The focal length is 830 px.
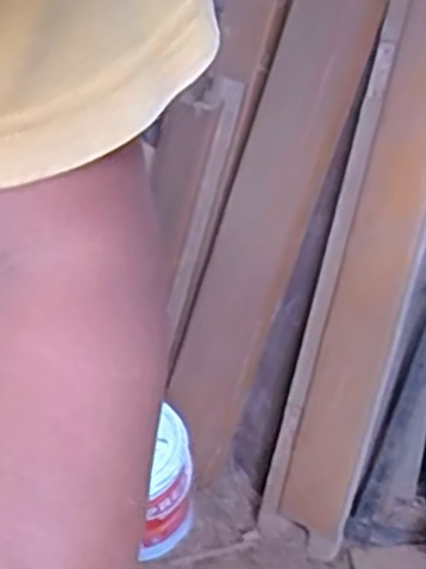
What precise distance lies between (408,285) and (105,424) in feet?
3.20

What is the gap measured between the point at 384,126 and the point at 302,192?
0.15 metres

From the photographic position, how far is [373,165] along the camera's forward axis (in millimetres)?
1191

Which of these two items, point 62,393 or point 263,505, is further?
point 263,505

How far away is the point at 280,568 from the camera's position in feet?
3.90

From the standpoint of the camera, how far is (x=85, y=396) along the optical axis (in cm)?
27.6

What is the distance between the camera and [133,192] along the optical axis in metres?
0.31

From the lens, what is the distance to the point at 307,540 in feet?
4.01

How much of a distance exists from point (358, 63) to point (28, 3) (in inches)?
40.66

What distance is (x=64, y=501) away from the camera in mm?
262

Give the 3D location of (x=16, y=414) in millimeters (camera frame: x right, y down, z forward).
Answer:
(-65, 43, 272)

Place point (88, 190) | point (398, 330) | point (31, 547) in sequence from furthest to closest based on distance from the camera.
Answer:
point (398, 330) → point (88, 190) → point (31, 547)

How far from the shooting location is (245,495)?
4.401 ft

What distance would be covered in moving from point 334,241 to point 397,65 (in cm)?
25.2

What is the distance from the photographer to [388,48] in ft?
3.88

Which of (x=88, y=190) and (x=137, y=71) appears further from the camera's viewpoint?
(x=88, y=190)

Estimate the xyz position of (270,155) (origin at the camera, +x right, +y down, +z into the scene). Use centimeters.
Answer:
(8.9, -19.4, 130.7)

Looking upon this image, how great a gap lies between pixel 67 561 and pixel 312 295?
3.337ft

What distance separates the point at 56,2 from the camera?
0.24 meters

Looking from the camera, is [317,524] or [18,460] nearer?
[18,460]

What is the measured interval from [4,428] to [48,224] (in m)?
0.07

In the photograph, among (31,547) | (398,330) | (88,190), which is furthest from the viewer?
(398,330)

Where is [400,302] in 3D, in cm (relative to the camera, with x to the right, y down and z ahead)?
(27.2, 2.7, 119.8)
